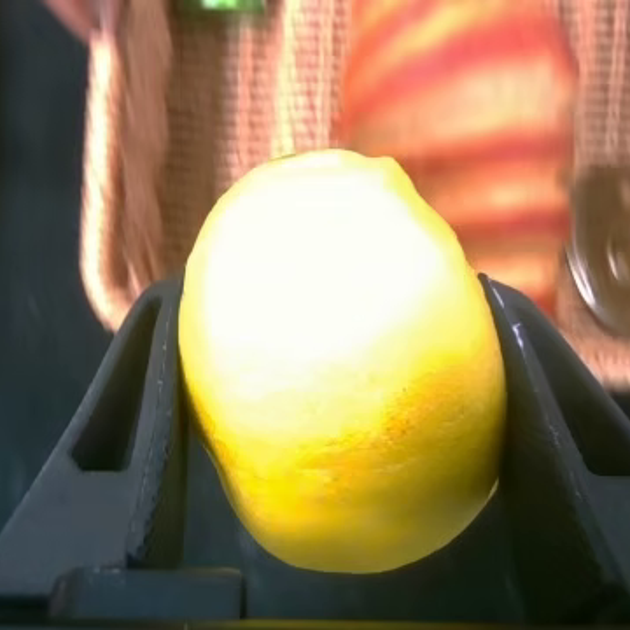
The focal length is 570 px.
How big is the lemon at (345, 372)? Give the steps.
Real size ≈ 8.4 cm
Edges: (268, 162), (414, 558)
Apparent size = √((414 − 268)² + (558 − 162)²) = 422 px
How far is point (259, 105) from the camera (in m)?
0.22
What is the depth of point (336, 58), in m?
0.22
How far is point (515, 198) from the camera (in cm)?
18.1
